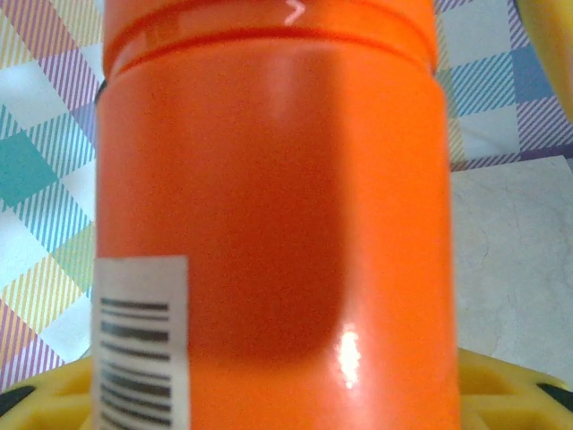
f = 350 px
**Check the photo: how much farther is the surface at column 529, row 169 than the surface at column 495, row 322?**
19 cm

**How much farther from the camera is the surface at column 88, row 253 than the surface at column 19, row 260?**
9 cm

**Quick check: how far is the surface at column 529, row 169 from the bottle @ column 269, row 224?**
63 cm

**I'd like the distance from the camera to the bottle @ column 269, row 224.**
5 cm

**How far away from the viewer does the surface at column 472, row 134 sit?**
63 cm

